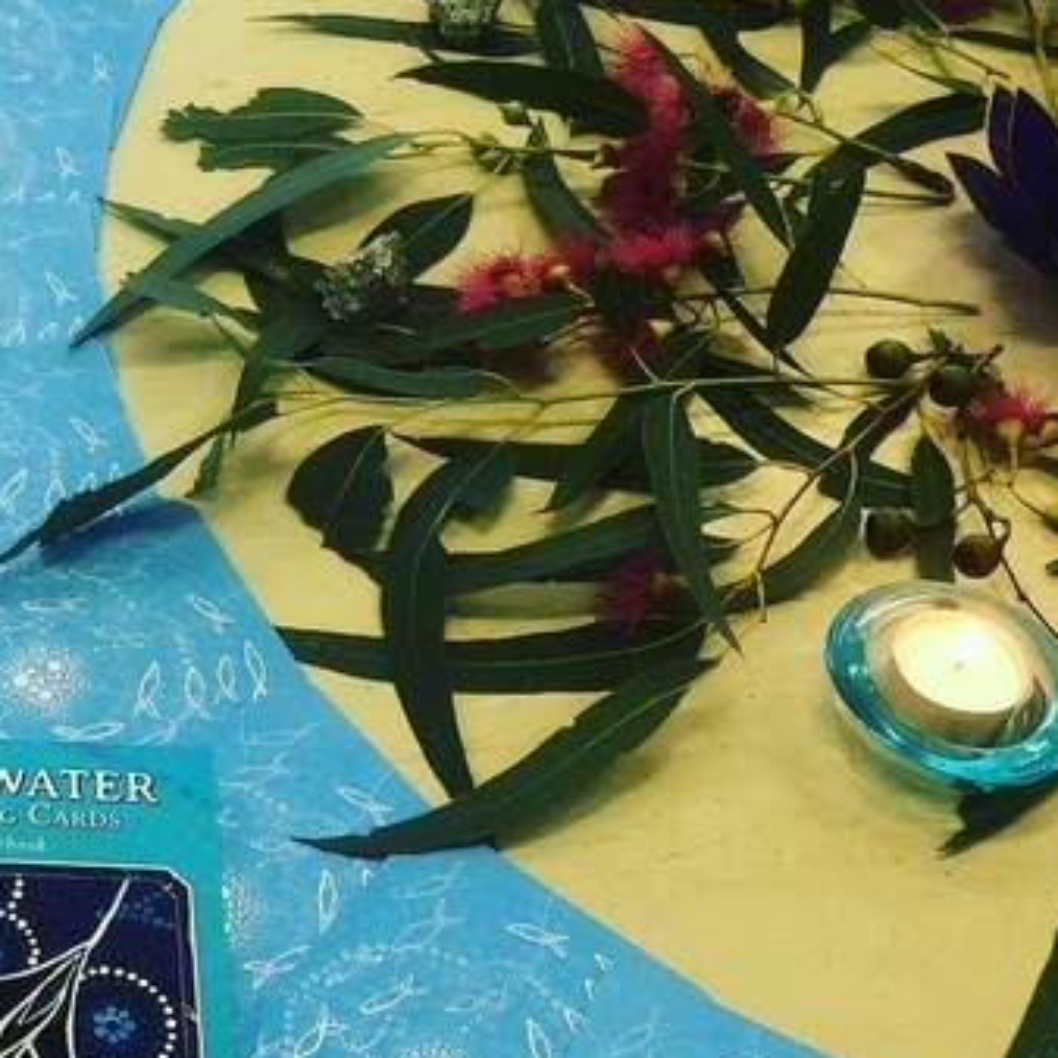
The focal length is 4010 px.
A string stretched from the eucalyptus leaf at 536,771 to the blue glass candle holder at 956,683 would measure 4in.
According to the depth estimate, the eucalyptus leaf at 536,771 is 37in from the camera.
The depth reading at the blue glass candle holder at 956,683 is 37in.
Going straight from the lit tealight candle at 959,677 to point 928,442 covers 3in.
